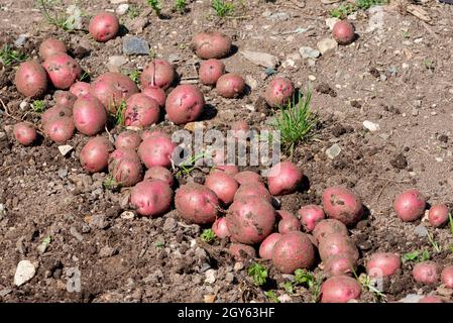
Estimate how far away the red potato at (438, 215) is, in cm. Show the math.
Endpoints: (438, 202), (438, 227)
True size ≈ 13.5 cm
Size in pixels = 227 − 202 = 25 px
Focal length ≈ 740 px
Distance from the camera = focal length × true size / size in pixels = 740 × 13.5 / 25 = 399.6 cm
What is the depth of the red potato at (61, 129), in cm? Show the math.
Endpoints: (43, 129), (75, 129)
True size ≈ 19.9 cm
Size in pixels = 75 − 43 = 32 px
Distance from the camera = focal length × true size / size in pixels = 740 × 19.9 / 32 = 460.2 cm
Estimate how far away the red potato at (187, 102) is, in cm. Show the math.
Endpoints: (184, 84), (184, 123)
True size ≈ 24.9 cm
Size in pixels = 123 − 84 = 39 px
Distance from the camera = focal length × true size / size in pixels = 740 × 24.9 / 39 = 472.5 cm
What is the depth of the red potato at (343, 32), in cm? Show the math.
Endpoints: (344, 19), (343, 45)
True size ≈ 18.4 cm
Size in pixels = √((344 − 343)² + (45 − 19)²) = 26 px
Distance from the camera = focal length × true size / size in pixels = 740 × 18.4 / 26 = 523.7 cm
